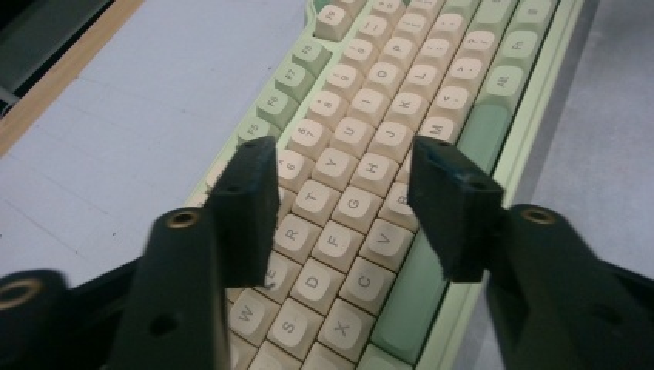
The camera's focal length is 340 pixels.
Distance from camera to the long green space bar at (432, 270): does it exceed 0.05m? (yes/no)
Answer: yes
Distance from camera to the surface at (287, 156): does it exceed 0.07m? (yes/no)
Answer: yes
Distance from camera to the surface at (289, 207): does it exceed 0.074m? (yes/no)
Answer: yes
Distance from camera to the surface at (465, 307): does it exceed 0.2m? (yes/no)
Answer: no
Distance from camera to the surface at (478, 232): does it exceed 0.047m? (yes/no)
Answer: yes
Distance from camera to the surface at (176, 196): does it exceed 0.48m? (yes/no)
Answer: no
